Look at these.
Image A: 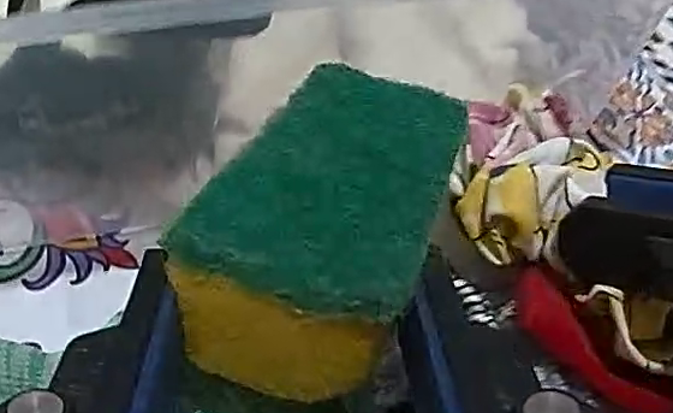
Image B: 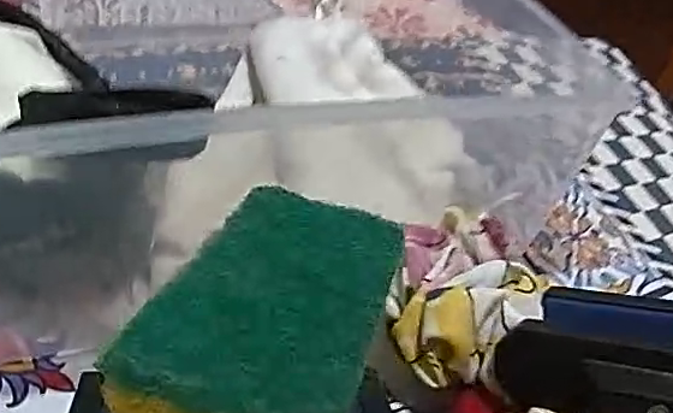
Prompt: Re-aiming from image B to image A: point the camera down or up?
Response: down

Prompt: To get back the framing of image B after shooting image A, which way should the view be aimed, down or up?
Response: up

